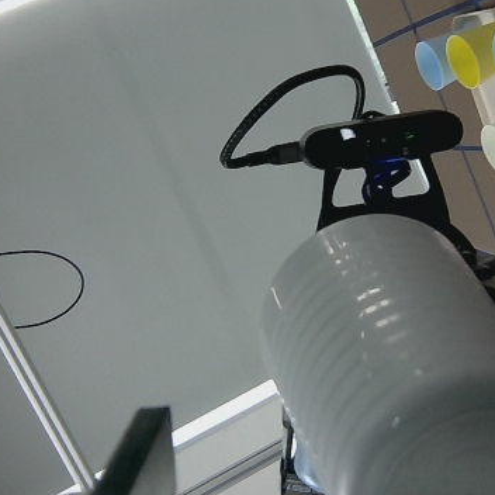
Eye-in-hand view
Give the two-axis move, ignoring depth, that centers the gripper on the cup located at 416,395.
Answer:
Right by 0.4 inches; up by 0.5 inches.
